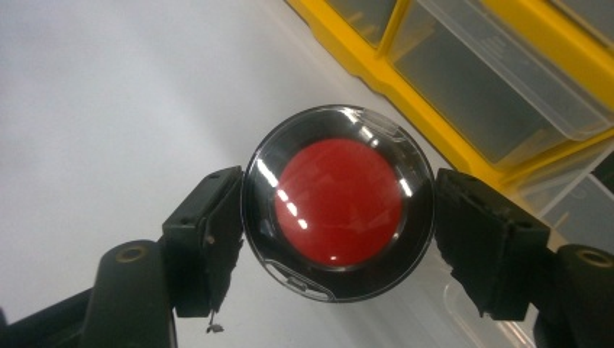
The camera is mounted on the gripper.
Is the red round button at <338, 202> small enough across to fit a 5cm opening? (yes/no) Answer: Yes.
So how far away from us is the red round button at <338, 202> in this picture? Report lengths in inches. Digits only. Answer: 3.3
